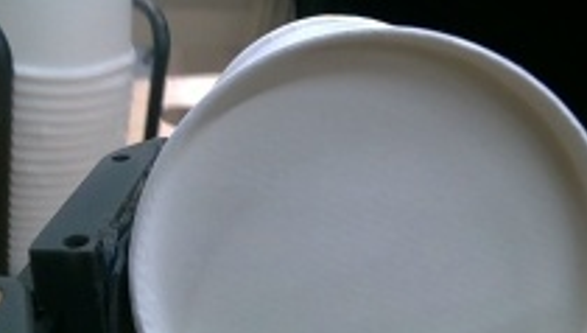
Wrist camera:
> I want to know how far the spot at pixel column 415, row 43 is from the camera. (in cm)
roughly 7.4 centimeters
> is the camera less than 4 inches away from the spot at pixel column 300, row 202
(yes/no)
yes
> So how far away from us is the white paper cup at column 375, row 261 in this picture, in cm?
roughly 7.9 centimeters
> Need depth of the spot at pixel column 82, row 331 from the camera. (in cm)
roughly 7.5 centimeters
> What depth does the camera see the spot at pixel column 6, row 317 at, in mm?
roughly 66 millimeters
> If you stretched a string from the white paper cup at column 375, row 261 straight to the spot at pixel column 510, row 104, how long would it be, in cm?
roughly 2.6 centimeters
